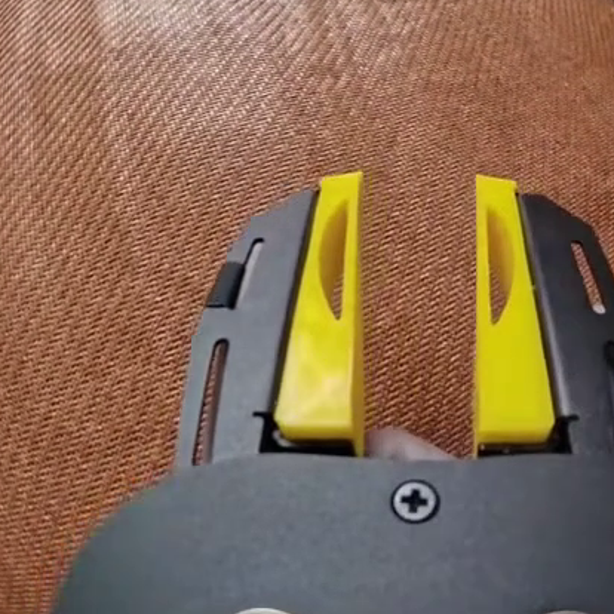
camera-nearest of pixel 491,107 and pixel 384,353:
Pixel 384,353
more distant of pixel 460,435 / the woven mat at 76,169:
The woven mat at 76,169
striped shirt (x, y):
Not in the image
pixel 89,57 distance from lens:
0.441 metres
